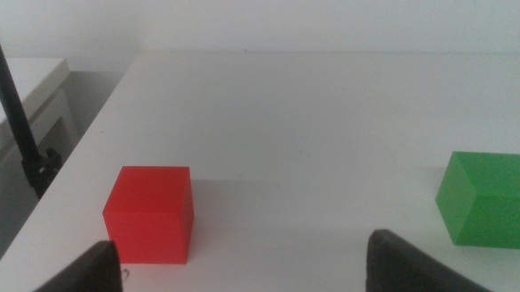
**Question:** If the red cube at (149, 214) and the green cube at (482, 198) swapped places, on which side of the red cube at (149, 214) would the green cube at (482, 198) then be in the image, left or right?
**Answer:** left

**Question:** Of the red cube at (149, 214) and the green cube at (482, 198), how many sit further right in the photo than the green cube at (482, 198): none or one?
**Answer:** none

